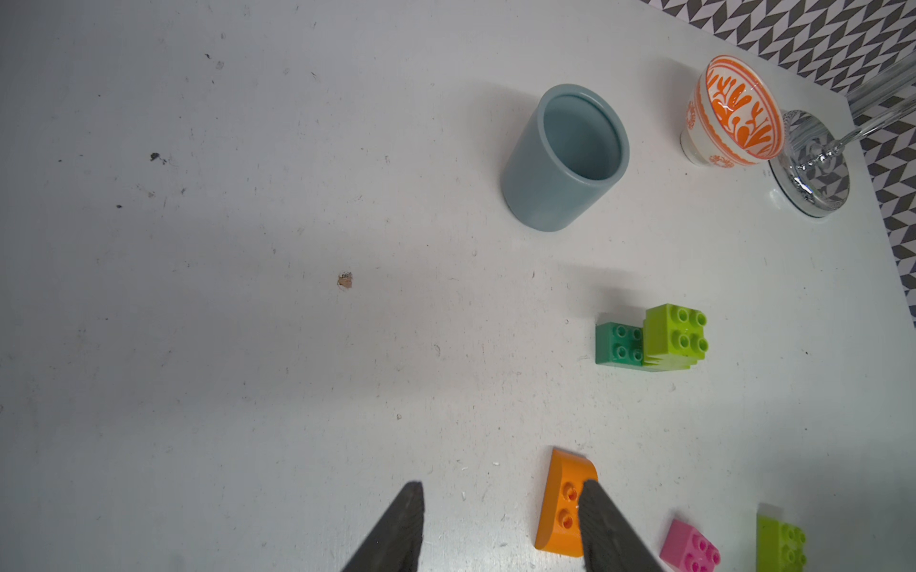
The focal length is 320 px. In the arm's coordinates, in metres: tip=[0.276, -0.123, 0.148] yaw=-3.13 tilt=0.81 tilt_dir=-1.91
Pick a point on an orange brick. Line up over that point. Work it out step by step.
Orange brick: pixel (561, 506)
Going straight down, the gripper lands at: (418, 442)
Error right in the picture ≈ 0.100 m
Error up in the picture ≈ -0.041 m
Picture right, in the arm's axes = (cos(yaw), sin(yaw)) = (cos(-3.13), sin(-3.13)) = (-1.000, -0.012)
Picture up, in the arm's axes = (-sin(yaw), cos(yaw)) = (0.012, -1.000)
Move = error right × picture right + error up × picture up = 0.100 × (-1.000, -0.012) + (-0.041) × (0.012, -1.000) = (-0.100, 0.040) m
Goal = tip + move = (0.276, -0.123) + (-0.100, 0.040) = (0.176, -0.083) m
Distance to move = √((-0.100)² + 0.040²) = 0.108 m
Lined up already (within 0.02 m)? 0.108 ≥ 0.02, so no
